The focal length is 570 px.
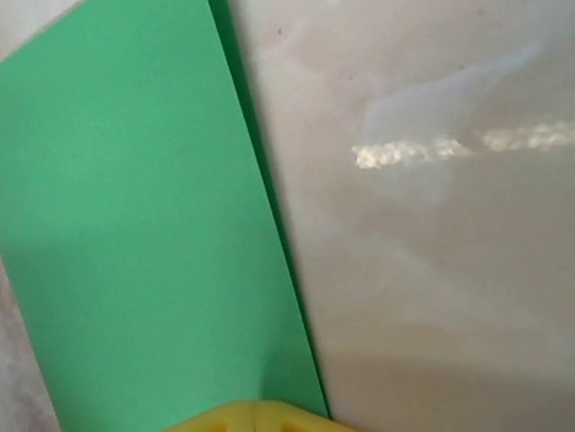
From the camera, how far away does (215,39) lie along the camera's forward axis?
8.5 centimetres

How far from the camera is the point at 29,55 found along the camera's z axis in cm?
12.0

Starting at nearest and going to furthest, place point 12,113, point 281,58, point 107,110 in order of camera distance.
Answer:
1. point 281,58
2. point 107,110
3. point 12,113

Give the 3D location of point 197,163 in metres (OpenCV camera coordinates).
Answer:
(-0.015, -0.009, 0.093)

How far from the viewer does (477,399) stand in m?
0.07

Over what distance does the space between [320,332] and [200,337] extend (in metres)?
0.03

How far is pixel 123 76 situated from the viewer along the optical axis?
101 millimetres

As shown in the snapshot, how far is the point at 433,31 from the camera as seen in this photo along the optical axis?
66mm

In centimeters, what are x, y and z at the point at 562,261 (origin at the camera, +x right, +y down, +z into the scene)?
(2.9, 0.5, 6.1)

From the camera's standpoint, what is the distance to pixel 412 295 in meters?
0.07

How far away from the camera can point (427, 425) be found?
7.7cm

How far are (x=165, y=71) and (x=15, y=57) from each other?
5.2cm

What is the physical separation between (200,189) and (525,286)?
5.2 cm

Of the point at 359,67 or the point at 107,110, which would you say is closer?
the point at 359,67

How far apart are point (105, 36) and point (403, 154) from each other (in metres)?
0.06

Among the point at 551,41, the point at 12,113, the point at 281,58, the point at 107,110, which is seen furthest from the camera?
the point at 12,113

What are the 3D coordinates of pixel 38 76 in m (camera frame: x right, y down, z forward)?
(-0.054, -0.030, 0.119)

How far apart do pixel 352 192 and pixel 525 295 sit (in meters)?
0.03

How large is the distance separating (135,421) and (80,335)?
2.4 centimetres

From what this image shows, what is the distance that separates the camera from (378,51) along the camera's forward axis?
0.07 meters

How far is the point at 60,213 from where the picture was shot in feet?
0.41

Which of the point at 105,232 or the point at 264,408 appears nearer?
the point at 264,408
